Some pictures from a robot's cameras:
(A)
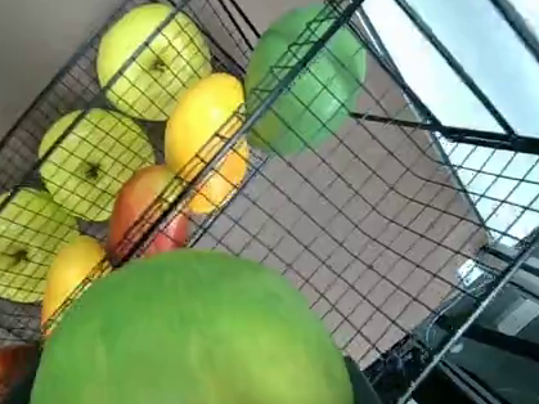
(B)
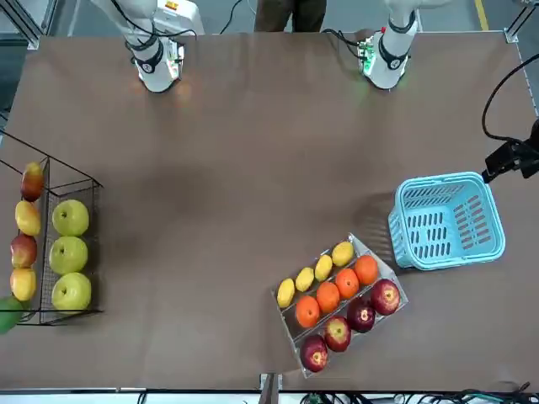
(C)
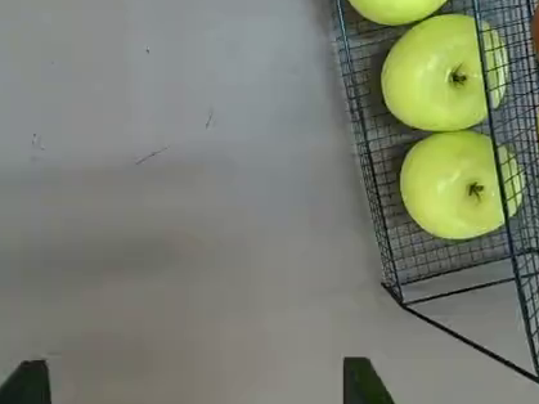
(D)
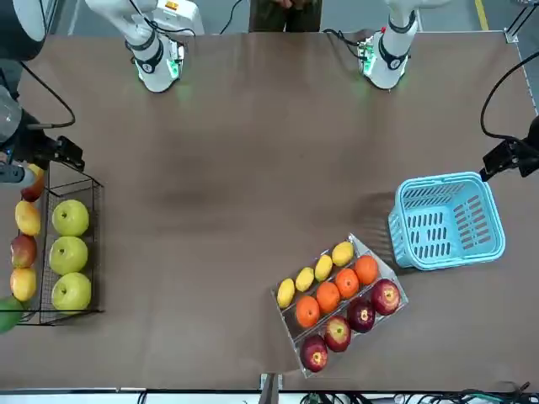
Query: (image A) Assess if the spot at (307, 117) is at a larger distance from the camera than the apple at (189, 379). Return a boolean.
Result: True
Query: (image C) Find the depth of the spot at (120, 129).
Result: 0.533 m.
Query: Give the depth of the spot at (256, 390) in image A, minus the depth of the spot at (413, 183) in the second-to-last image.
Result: -0.399 m.
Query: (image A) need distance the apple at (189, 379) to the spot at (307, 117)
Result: 0.247 m.
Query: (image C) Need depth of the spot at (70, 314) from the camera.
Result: 0.565 m.
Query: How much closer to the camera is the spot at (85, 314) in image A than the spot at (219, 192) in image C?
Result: 0.443 m.
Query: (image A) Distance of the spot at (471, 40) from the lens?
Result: 0.645 m.
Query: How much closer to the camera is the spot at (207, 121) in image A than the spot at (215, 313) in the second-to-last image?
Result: 0.229 m.
